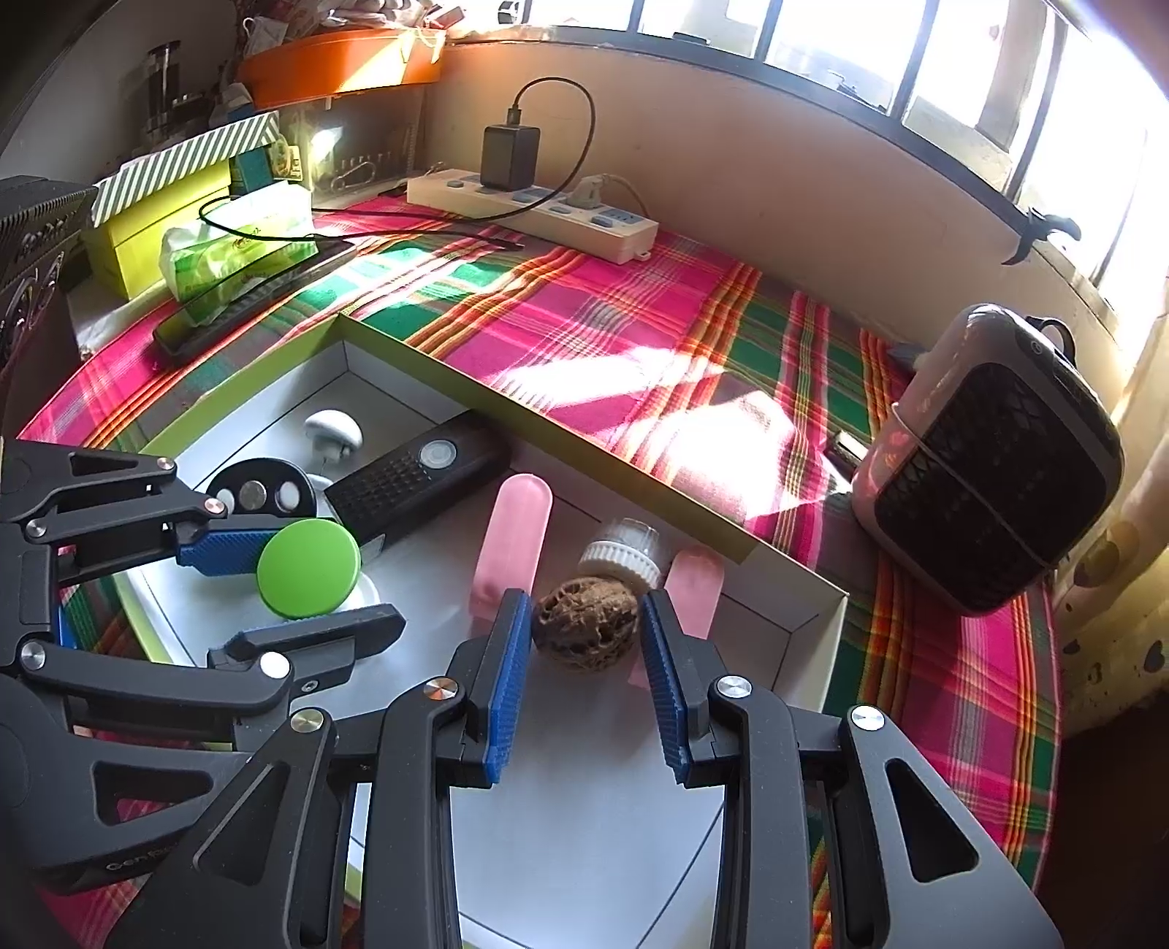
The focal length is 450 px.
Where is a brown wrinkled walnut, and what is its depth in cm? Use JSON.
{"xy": [586, 624], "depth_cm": 11.4}
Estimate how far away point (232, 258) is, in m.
0.235
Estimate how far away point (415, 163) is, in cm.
44.8
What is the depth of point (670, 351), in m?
0.255
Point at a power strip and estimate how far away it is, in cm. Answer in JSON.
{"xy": [614, 235], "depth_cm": 30.9}
